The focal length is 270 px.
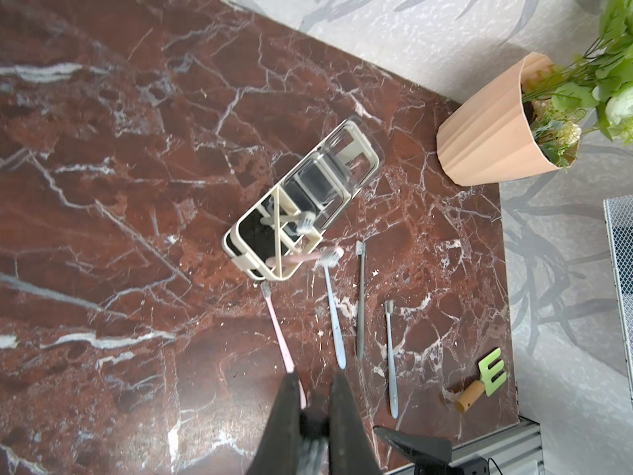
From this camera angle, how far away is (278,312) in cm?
39.7

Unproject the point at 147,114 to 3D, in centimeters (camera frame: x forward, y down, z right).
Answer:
(35.0, -15.2, -22.3)

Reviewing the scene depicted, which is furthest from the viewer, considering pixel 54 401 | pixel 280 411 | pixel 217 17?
pixel 217 17

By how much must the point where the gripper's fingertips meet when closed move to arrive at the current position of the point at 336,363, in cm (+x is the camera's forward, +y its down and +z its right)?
(33.4, 13.9, 3.3)

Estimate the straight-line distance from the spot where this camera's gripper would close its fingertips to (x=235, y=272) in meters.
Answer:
0.304

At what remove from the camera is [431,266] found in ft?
1.802

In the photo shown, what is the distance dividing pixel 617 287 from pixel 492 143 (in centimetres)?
31.8

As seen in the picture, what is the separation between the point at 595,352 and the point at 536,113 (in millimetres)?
489

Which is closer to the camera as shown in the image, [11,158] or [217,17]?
[11,158]

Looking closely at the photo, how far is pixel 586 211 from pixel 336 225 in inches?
23.19

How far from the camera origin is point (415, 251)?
0.535m

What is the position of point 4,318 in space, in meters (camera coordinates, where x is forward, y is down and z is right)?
(0.271, 0.078, -0.319)

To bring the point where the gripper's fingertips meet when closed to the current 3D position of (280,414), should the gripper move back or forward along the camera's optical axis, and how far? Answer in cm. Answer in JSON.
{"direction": "back", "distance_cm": 2.2}

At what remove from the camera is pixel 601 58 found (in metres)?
0.414

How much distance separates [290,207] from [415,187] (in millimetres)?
352

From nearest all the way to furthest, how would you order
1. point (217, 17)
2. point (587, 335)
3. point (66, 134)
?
point (66, 134)
point (217, 17)
point (587, 335)

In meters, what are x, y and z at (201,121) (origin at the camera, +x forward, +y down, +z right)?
(0.380, -0.156, -0.164)

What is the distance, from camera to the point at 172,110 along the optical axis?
36.4 centimetres

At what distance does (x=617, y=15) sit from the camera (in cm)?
37.9

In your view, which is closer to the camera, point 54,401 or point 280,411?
point 280,411

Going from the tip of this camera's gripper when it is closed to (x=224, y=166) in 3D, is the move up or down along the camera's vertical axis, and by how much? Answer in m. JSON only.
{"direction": "up", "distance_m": 0.147}

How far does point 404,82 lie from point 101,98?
54.5cm

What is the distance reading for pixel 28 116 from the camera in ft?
0.975

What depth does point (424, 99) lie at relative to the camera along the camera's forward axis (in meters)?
0.601

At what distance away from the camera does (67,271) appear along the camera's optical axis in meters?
0.297

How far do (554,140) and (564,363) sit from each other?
1.564 ft

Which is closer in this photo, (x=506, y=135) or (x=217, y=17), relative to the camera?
(x=217, y=17)
